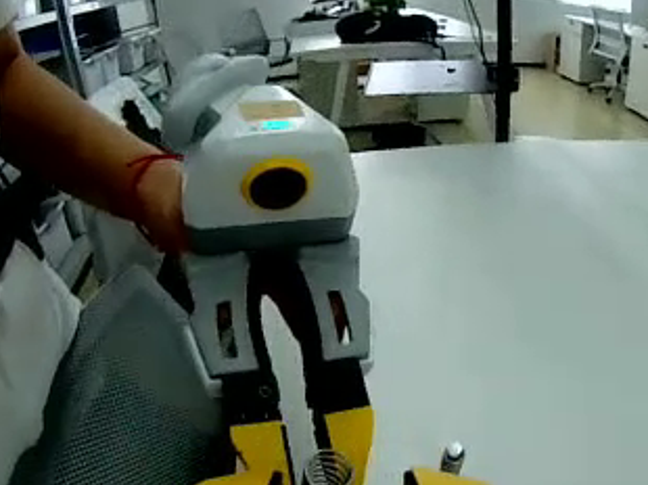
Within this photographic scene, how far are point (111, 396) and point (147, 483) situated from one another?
2.94 inches

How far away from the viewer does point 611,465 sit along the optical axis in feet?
0.93

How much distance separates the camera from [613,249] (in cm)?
51.7

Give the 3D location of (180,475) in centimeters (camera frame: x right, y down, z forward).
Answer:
(-12.1, 19.0, 31.5)

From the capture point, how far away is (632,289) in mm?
451

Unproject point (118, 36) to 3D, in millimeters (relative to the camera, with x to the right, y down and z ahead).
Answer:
(-1431, -1438, 2591)

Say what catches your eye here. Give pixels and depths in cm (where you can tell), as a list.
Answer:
- small metal pin [456, 458]: 27.1 cm
- held spring [327, 483]

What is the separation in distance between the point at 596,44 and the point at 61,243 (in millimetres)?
4779

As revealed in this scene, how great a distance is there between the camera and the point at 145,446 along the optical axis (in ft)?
1.00

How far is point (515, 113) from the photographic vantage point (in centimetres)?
314.9

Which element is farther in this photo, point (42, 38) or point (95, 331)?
point (42, 38)

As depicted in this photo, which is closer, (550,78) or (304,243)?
(304,243)

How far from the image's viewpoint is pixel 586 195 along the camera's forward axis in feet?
2.11

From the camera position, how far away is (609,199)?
625mm

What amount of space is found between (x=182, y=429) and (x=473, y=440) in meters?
0.25

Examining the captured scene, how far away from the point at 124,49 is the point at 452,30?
2123 millimetres

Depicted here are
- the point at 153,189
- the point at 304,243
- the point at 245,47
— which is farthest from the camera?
the point at 245,47

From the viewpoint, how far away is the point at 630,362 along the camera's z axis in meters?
0.36
